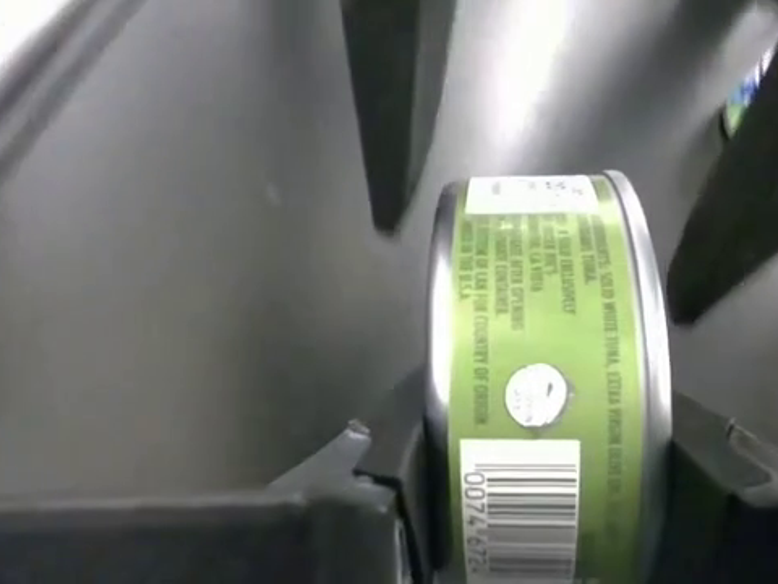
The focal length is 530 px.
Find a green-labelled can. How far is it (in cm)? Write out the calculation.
Pixel: (545, 404)
Opposite edges: (428, 377), (668, 377)
Apparent size = 668 - 428 = 240 px
Actual size ≈ 3.3 cm
Depth = focal length · actual size / apparent size = 530 · 3.3 / 240 = 7.3 cm
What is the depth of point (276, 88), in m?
0.22
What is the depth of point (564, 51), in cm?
29.0
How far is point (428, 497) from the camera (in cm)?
7.5
